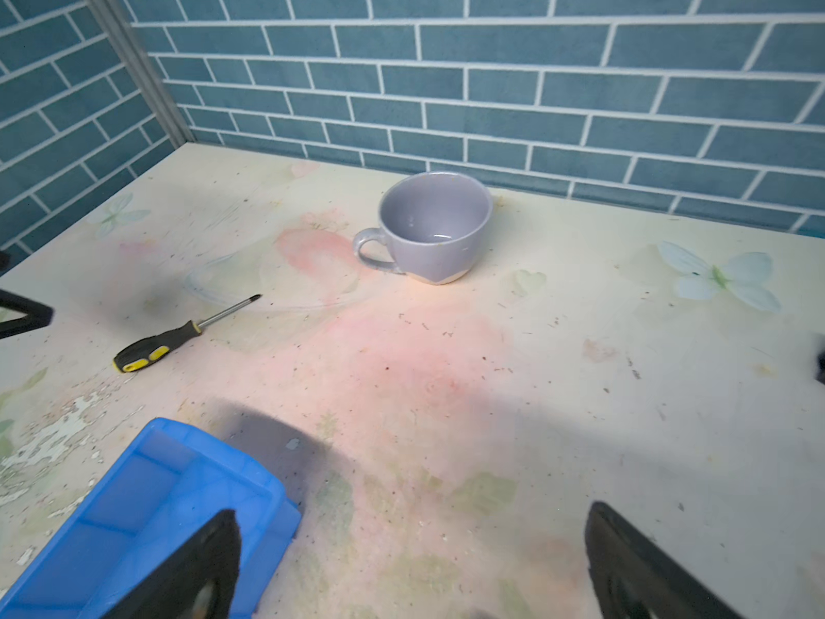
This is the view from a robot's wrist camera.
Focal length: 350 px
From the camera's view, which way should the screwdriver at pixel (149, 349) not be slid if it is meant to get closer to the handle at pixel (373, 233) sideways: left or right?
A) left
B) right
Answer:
A
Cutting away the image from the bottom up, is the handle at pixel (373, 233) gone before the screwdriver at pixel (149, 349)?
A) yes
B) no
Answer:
B
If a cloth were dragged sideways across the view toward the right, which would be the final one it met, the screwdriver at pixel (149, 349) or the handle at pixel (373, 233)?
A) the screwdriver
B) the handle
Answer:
B
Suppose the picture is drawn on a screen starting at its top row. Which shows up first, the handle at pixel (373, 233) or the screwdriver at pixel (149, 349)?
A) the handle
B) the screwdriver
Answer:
A
